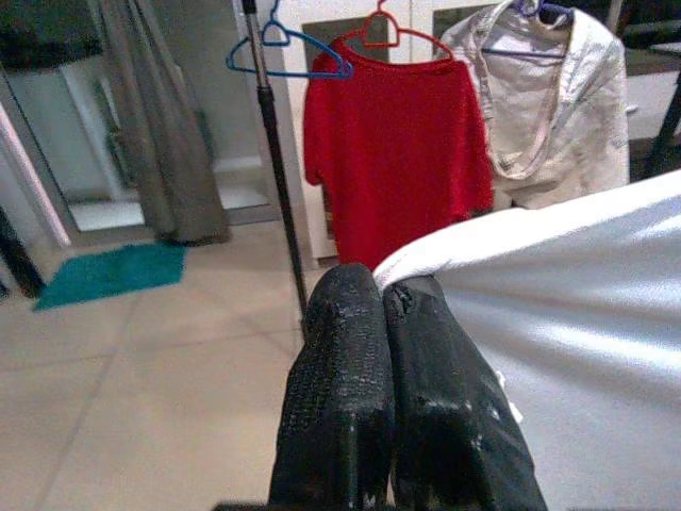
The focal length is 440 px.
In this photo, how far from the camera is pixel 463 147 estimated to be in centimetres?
75.1

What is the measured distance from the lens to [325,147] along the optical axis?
0.895 metres

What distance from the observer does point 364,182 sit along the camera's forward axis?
2.908 ft

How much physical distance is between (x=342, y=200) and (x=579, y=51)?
20.37 inches

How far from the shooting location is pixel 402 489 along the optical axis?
0.212ft

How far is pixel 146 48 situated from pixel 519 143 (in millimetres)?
1091

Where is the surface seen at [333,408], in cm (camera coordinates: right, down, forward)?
(-0.1, 1.9, 5.6)

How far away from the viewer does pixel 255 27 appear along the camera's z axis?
68.7 cm

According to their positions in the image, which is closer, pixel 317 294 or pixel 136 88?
pixel 317 294

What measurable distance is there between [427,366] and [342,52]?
0.826 metres

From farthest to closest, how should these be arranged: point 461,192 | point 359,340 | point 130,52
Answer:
point 130,52
point 461,192
point 359,340

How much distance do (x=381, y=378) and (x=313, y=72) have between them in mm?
799

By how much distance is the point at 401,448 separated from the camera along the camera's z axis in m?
0.061

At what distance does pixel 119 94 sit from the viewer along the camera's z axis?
135.0 cm

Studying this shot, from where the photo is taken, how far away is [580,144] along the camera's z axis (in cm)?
85.1

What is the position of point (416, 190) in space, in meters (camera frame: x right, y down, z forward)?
(0.137, -0.130, 0.828)

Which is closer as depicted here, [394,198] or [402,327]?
[402,327]

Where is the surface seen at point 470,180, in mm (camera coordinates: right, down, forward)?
(228, -141, 784)

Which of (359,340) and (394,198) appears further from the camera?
(394,198)

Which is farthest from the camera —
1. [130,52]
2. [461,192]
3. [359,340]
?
[130,52]

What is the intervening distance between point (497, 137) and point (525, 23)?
0.728 ft

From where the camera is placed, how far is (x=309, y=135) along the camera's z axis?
0.906m

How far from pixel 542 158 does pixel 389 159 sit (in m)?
0.317
